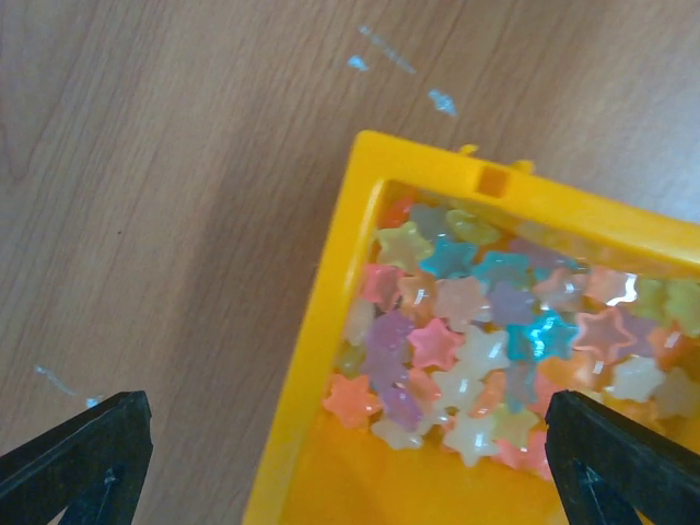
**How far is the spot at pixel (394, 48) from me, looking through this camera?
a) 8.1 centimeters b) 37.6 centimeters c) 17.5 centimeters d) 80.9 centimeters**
c

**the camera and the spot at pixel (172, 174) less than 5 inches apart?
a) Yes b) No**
b

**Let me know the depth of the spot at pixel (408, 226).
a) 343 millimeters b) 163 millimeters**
b

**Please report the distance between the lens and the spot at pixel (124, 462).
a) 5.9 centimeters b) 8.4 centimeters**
b

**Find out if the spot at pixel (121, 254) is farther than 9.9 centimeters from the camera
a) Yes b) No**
a

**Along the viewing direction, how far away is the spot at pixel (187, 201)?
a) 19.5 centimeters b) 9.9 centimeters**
a

